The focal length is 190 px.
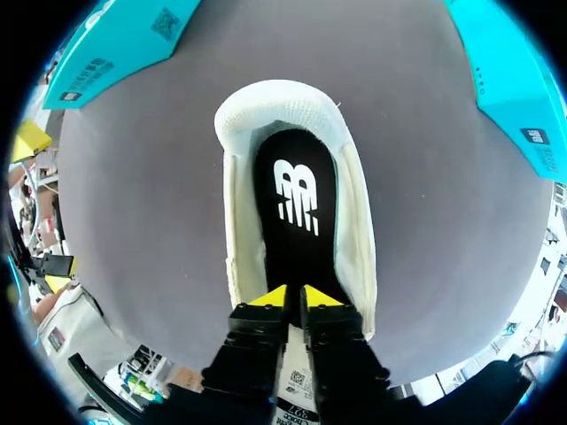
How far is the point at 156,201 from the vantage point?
0.181 meters

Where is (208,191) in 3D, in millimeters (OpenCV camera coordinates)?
(-90, -27, 176)

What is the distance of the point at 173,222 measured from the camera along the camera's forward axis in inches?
7.39

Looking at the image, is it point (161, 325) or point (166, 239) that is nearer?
point (166, 239)

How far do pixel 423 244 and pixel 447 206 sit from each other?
0.055 metres

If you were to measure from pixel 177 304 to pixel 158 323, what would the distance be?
0.124 metres

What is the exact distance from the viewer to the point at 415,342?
9.22 inches

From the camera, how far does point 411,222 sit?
175 mm

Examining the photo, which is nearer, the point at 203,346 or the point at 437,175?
the point at 437,175

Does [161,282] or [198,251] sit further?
[161,282]

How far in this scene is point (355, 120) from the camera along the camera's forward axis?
15.1 centimetres

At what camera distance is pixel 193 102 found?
0.489 ft

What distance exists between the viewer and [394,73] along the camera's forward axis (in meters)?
0.131

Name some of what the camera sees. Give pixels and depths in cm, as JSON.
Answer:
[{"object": "insole", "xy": [298, 212], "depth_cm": 13.7}]

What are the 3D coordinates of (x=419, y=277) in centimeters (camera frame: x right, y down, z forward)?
(15.9, 7.7, 19.4)

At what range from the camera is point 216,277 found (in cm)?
20.4

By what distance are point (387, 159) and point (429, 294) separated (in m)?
0.200

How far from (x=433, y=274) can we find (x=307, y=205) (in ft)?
0.666
